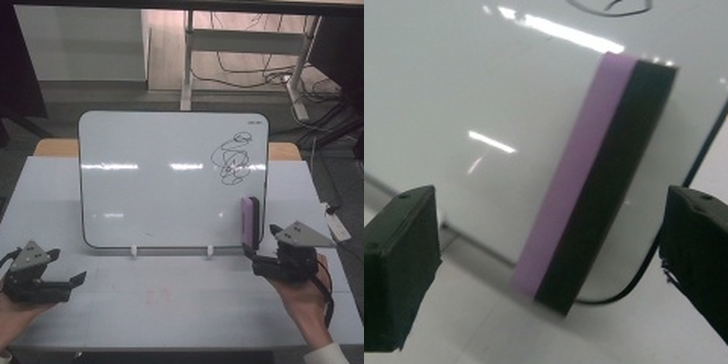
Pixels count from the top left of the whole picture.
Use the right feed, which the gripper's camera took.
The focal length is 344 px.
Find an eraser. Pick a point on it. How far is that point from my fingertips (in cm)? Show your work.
Where the fingertips would meet: at (546, 208), depth ≈ 11.2 cm
Eraser: at (596, 178), depth ≈ 13.7 cm
Forward = object depth - fingertip depth = 13.7 - 11.2 = 2.5 cm
Right of the fingertips ≈ 2.2 cm
Down from the fingertips ≈ -1.0 cm
Straight-line distance = √(forward² + right² + down²) = √(2.5² + 2.2² + (-1.0)²) = 3.5 cm
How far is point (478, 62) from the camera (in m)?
0.203
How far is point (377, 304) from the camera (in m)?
0.068
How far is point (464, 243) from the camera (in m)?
0.237
